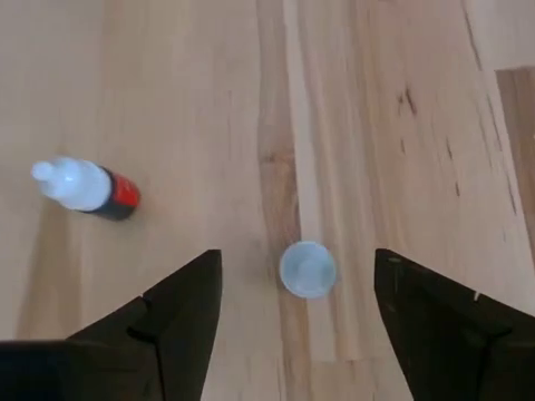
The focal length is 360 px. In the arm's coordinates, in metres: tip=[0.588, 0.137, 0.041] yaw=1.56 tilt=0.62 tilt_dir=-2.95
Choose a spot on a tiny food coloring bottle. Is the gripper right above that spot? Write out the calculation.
Tiny food coloring bottle: at (88, 188)
Going straight down, the gripper lands at: (302, 264)
Error right in the image: about -0.071 m
Error up in the image: about 0.025 m
Image right, in the arm's axes = (cos(yaw), sin(yaw)) = (cos(1.56), sin(1.56)) = (0.011, 1.000)
Image up, in the arm's axes = (-sin(yaw), cos(yaw)) = (-1.000, 0.011)
Move = error right * image right + error up * image up = -0.071 * (0.011, 1.000) + 0.025 * (-1.000, 0.011) = (-0.026, -0.071) m
New position = tip + move = (0.588, 0.137) + (-0.026, -0.071) = (0.562, 0.066) m
Distance to move = sqrt((-0.026)^2 + (-0.071)^2) = 0.076 m
Lined up (within 0.02 m)? 0.076 >= 0.02, so no
